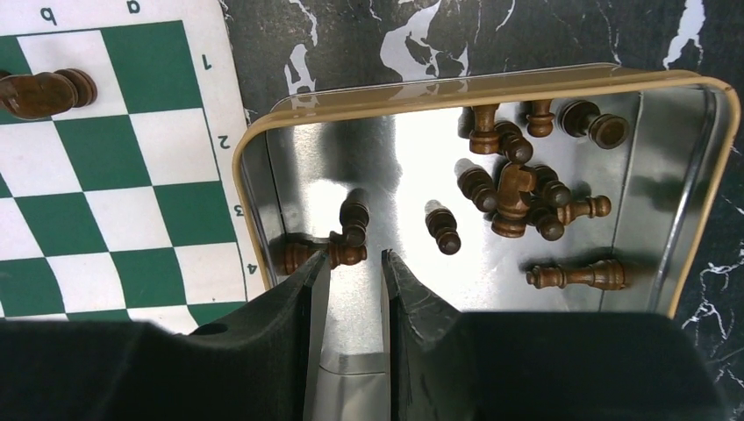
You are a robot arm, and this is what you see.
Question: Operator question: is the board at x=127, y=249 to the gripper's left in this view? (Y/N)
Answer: Y.

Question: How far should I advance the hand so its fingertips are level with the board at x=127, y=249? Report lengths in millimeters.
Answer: Approximately 40 mm.

